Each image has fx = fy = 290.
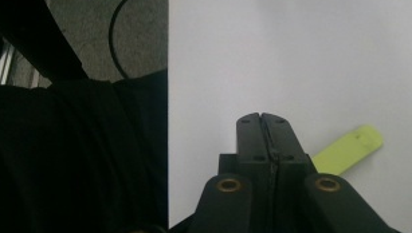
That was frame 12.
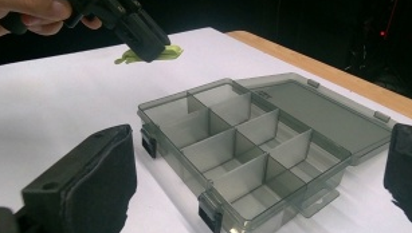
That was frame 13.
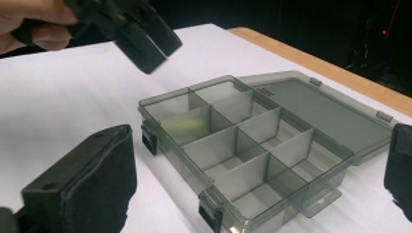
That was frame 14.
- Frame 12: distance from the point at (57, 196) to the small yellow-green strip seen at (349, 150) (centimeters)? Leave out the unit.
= 18.4
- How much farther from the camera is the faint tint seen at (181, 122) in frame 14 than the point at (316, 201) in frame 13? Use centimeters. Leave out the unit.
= 9.4
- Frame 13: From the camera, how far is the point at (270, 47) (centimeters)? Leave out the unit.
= 65.3
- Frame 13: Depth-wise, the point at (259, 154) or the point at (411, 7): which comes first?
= point at (259, 154)
